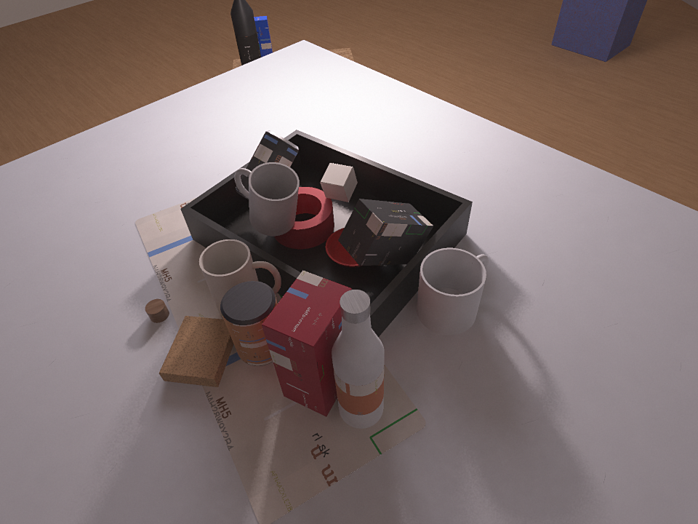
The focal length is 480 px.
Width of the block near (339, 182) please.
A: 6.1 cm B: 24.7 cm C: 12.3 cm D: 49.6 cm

A

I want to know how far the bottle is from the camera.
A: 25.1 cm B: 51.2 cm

B

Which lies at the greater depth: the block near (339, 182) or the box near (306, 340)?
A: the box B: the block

B

